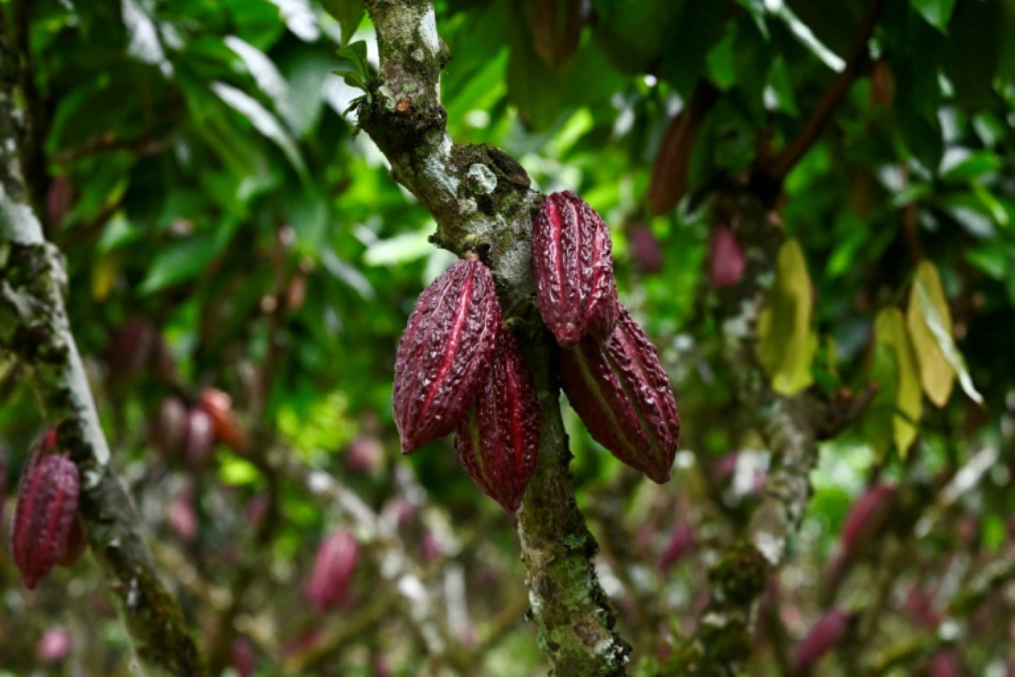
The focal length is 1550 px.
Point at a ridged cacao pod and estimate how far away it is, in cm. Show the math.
Pixel: (444, 352)
Endpoints: (410, 452), (477, 261)
Span in the image = √((477 - 410)² + (452 - 261)²) = 202 px
True span ≈ 17.7 cm
Depth = focal length × true span / span in the image = 1550 × 17.7 / 202 = 135.8 cm
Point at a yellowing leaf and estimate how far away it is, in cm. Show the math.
Pixel: (789, 325)
Endpoints: (786, 394), (791, 240)
Span in the image = √((791 - 786)² + (394 - 240)²) = 154 px
True span ≈ 21.7 cm
Depth = focal length × true span / span in the image = 1550 × 21.7 / 154 = 218.4 cm
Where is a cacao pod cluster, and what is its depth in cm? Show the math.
Pixel: (498, 373)
Endpoints: (392, 398), (645, 337)
Span in the image = √((645 - 392)² + (398 - 337)²) = 260 px
True span ≈ 23.1 cm
Depth = focal length × true span / span in the image = 1550 × 23.1 / 260 = 137.7 cm
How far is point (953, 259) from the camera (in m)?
2.77
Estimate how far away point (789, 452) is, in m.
2.19
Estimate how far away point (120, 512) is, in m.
1.83
